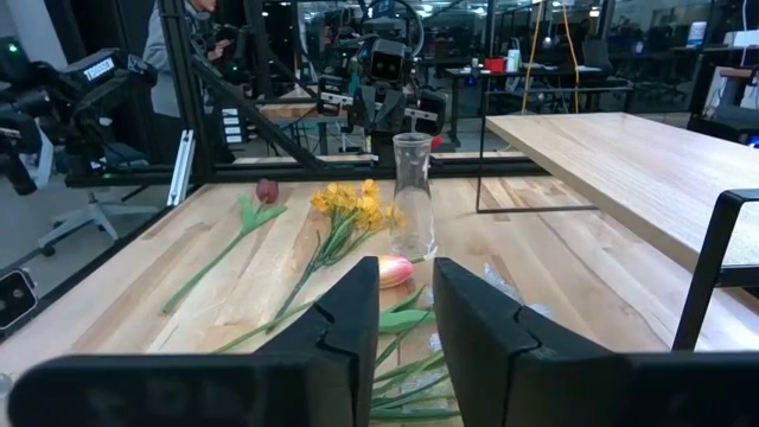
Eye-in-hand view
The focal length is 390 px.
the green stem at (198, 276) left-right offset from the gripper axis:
Left: 22.1 cm.
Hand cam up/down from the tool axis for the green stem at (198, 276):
Down.
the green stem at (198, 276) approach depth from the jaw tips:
29.7 cm.
